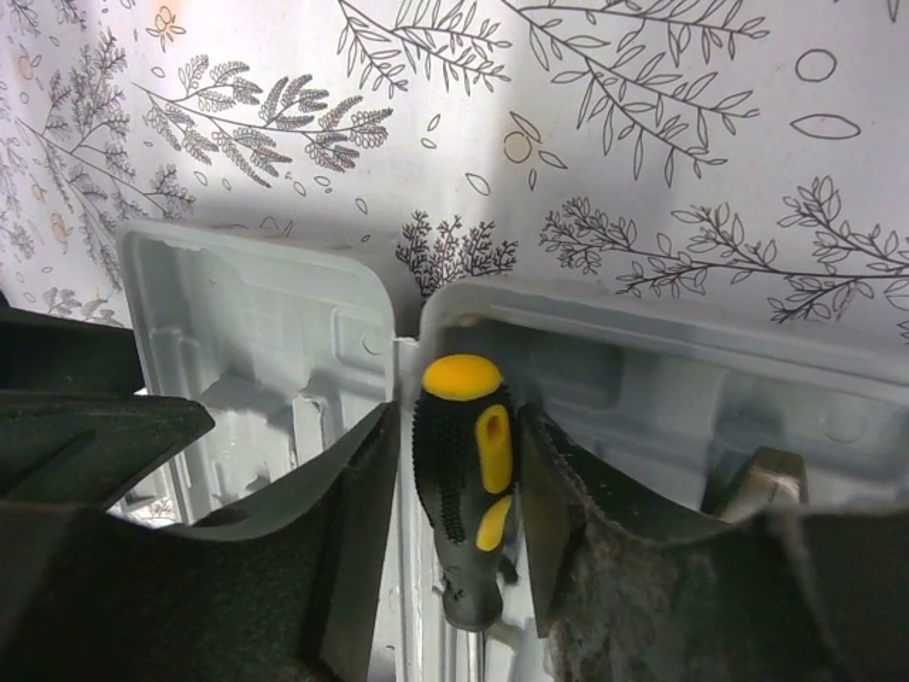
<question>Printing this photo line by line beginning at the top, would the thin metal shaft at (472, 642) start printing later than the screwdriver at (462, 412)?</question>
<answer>yes</answer>
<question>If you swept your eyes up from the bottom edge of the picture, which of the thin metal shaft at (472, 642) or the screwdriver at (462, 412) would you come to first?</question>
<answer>the thin metal shaft</answer>
